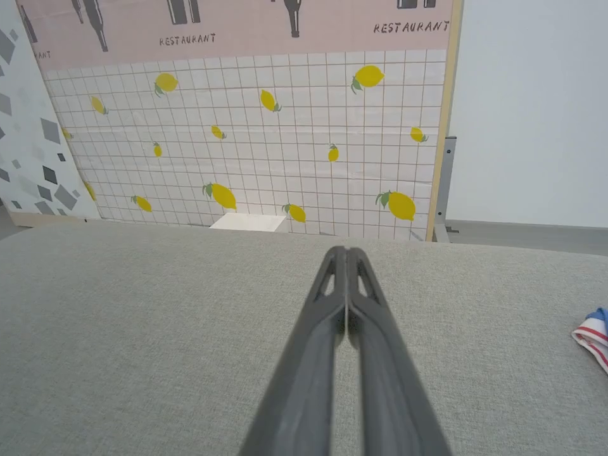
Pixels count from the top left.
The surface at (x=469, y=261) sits 15.2 in from the camera.
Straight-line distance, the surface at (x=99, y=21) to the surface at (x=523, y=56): 46.9 in.
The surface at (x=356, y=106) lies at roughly 32.3 in from the camera.
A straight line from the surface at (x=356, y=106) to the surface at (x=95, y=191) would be 40.7 in long.
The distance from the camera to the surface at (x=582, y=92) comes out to 30.7 in.
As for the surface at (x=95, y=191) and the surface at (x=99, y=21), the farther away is the surface at (x=95, y=191).
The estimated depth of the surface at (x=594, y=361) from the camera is 9.3 in.
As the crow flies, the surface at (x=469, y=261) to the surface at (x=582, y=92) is 31.6 in.
